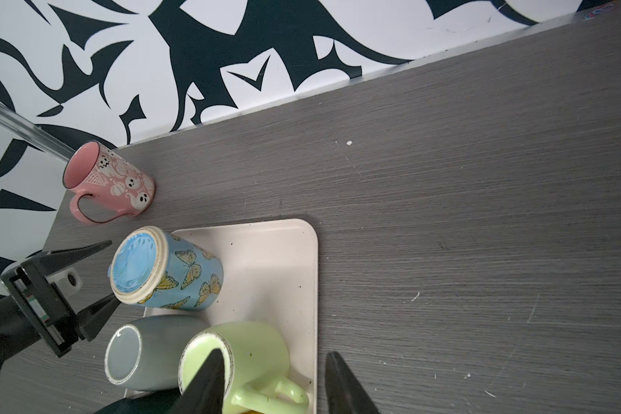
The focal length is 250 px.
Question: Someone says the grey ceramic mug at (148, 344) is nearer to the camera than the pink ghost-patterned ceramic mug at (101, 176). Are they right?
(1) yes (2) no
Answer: (1)

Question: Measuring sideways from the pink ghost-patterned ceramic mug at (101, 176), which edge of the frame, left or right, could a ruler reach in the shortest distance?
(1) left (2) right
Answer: (1)

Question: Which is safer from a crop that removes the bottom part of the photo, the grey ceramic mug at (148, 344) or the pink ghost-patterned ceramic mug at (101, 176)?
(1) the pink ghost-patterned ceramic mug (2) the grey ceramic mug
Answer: (1)

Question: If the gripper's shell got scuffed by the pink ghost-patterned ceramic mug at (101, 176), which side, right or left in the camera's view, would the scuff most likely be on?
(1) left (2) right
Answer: (1)

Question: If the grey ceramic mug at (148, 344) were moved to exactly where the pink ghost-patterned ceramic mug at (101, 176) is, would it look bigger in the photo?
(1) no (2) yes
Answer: (1)

